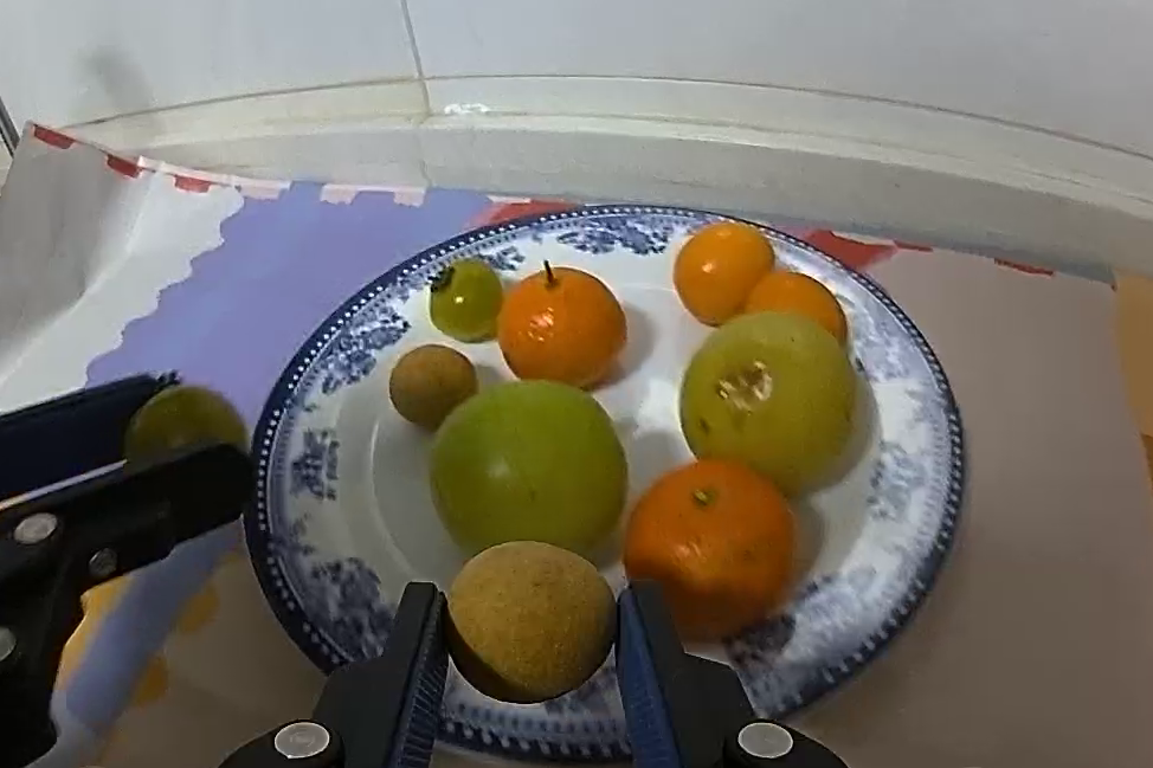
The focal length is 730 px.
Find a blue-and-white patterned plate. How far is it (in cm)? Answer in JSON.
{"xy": [340, 529], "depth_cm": 20.5}
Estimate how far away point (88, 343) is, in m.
0.32
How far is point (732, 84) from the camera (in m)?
0.27
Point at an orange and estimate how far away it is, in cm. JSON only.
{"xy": [714, 529], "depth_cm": 15.5}
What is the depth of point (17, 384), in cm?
31.8
